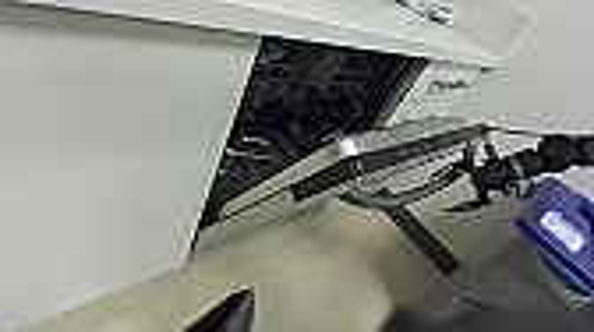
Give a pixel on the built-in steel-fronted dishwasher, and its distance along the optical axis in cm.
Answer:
[355, 160], 50.8 cm

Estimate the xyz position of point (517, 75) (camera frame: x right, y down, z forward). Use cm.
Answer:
(74.6, -30.5, 108.0)

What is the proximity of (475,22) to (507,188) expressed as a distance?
765 mm

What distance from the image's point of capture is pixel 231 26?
1.335 ft

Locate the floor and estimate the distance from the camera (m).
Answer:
(291, 266), 1.250 m

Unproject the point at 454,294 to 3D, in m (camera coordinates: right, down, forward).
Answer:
(0.475, 0.389, 0.965)

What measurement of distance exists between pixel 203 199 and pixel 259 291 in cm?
54.7

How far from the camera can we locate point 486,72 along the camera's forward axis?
1136 millimetres

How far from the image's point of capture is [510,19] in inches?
42.46

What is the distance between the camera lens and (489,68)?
112.3cm

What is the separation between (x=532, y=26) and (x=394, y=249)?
1043 mm

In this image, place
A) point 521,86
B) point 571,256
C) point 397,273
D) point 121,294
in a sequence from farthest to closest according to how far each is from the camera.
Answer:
point 397,273, point 521,86, point 121,294, point 571,256

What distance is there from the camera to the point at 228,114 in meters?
0.575

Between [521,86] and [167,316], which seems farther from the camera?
[521,86]

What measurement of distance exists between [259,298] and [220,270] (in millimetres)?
168

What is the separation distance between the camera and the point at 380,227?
1.628 m

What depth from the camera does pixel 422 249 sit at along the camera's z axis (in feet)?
5.189

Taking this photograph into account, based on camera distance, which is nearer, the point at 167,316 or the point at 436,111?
the point at 167,316

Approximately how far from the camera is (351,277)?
1329 mm
